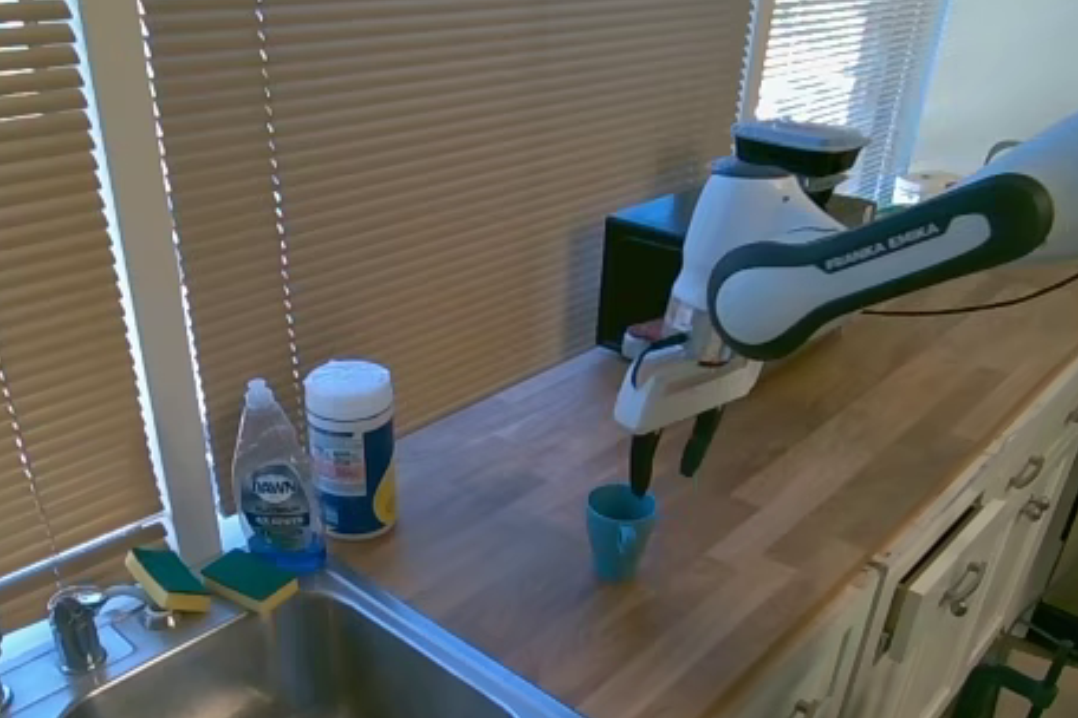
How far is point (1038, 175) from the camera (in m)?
0.660
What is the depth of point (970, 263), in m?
0.686
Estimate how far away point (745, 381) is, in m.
1.027
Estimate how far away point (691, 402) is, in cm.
98.0
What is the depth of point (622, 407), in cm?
94.5
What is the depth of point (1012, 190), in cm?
66.0
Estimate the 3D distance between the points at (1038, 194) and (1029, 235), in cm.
2.7
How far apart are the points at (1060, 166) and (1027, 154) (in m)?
0.024
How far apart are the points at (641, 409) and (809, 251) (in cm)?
23.2
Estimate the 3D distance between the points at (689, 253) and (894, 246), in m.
0.223
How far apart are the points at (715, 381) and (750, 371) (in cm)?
6.2
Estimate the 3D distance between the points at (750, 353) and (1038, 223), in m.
0.222
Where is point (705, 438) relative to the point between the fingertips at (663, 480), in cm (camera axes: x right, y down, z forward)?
4.4, -4.7, -1.2
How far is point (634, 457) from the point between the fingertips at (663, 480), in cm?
7.2
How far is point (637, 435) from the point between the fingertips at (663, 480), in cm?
9.5
